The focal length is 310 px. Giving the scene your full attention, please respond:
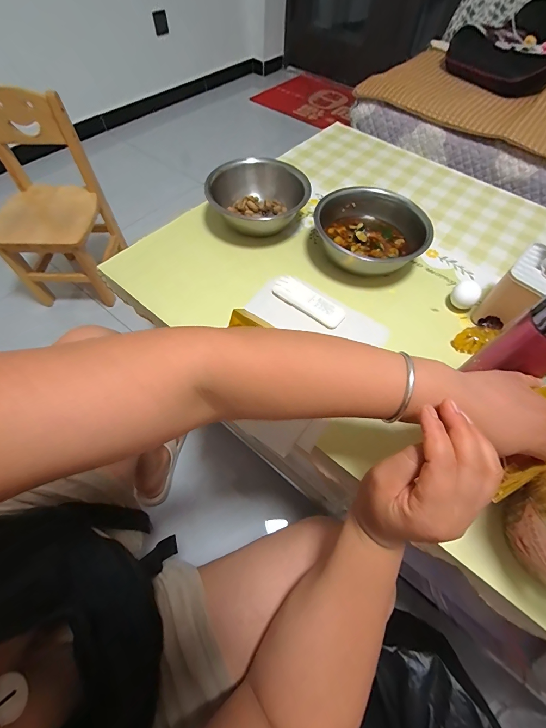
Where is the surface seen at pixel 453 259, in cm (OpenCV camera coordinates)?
(34.7, -20.0, 59.1)

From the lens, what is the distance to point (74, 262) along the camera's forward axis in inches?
47.59

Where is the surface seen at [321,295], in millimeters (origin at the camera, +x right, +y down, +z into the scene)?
(80, -113, 508)

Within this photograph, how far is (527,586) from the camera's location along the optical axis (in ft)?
1.099

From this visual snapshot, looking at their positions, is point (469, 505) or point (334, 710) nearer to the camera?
point (469, 505)

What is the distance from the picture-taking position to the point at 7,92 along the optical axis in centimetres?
75.4

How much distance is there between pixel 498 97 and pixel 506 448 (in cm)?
150.3

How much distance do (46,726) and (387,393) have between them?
319 millimetres

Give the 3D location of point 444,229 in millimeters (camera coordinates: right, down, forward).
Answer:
(351, -275, 632)

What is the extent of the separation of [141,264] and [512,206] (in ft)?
2.585

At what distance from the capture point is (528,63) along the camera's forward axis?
1.099 m

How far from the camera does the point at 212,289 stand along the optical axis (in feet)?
1.891

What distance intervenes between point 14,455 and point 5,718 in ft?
0.511

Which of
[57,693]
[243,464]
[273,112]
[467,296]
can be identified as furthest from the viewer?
[273,112]

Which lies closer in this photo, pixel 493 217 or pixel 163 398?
pixel 163 398

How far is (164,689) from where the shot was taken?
321 millimetres

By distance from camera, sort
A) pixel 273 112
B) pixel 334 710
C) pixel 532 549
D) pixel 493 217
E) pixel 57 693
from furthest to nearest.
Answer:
pixel 273 112
pixel 493 217
pixel 532 549
pixel 334 710
pixel 57 693

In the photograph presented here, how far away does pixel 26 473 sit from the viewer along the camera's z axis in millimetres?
177

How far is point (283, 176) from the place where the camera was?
1.994ft

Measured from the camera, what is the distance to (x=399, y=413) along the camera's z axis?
0.261 meters

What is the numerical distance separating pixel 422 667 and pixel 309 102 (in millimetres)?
2910

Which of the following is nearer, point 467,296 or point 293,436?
point 293,436

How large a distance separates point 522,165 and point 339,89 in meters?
1.758
